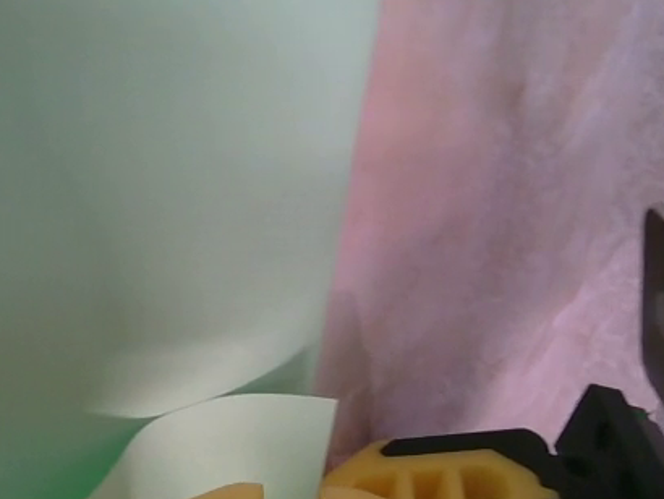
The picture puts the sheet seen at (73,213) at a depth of 8.5 cm.
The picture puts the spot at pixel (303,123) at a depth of 11.6 cm.
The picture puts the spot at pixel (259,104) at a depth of 10.7 cm.
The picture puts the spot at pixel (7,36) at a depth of 7.3 cm.
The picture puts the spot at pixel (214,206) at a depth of 10.5 cm.
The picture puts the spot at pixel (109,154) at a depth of 8.7 cm.
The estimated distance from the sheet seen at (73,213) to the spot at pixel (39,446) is 3.5 cm.
